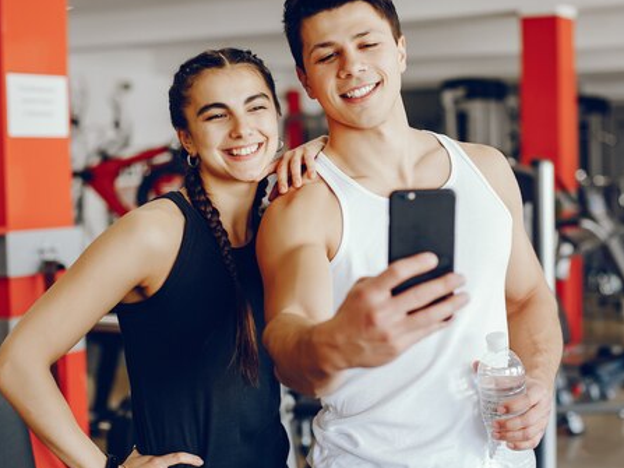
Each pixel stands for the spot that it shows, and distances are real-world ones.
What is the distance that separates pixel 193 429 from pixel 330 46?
0.69m

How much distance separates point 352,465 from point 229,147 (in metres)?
0.60

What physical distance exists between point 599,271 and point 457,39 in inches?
128

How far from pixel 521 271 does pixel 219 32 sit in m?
7.57

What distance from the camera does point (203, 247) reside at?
5.05 ft

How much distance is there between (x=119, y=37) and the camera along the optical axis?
925cm

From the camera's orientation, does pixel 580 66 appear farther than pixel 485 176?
Yes

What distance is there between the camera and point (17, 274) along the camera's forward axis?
3.41 metres

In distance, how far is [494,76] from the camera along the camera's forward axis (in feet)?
44.4

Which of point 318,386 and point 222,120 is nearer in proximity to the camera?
point 318,386

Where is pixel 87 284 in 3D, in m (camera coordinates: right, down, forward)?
(-0.35, 0.08, 1.46)

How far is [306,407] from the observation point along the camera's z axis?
3700 mm

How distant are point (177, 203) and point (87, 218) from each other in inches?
369

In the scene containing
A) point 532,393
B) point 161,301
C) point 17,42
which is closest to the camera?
point 532,393

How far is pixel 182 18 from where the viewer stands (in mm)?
8727

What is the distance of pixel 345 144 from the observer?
1332 mm

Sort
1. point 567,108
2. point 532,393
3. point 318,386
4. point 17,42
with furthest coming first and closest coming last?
point 567,108 → point 17,42 → point 532,393 → point 318,386

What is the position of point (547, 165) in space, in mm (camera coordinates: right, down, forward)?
(1058, -307, 4101)

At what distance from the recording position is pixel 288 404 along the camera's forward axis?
3490 mm

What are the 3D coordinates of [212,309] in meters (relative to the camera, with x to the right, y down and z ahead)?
(-0.16, 0.13, 1.53)

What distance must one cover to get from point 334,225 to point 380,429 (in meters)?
0.29

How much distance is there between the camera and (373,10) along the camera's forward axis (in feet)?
4.17

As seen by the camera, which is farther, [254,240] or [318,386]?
[254,240]
